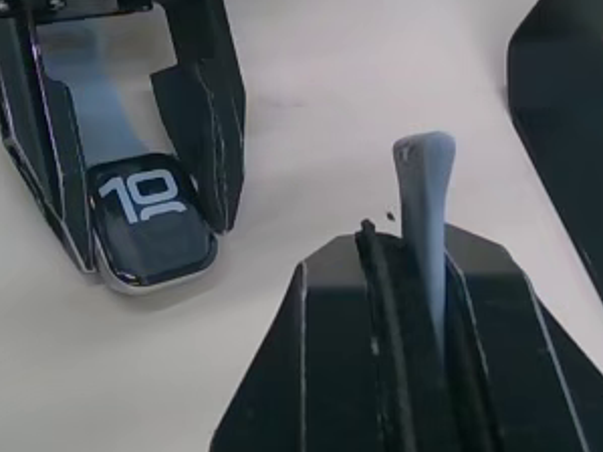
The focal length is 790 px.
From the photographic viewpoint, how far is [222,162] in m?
0.230

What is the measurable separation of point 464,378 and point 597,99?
29.2 centimetres

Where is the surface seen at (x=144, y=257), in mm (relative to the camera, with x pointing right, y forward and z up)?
(-43, 218, -8)

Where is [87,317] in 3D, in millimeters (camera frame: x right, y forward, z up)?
(-61, 227, -26)

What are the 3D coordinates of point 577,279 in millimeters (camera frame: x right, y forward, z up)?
(101, 290, -19)

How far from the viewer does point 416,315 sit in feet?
0.238

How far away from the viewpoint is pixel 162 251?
0.725 feet

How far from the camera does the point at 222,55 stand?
231 mm

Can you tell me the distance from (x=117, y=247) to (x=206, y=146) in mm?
40

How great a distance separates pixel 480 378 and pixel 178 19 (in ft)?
0.619

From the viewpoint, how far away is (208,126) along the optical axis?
23.1 centimetres

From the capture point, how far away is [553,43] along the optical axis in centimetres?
32.2

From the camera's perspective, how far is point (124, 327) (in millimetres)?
228

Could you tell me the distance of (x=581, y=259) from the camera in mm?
293

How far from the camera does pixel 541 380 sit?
2.60 inches

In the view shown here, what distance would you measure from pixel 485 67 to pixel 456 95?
24 millimetres
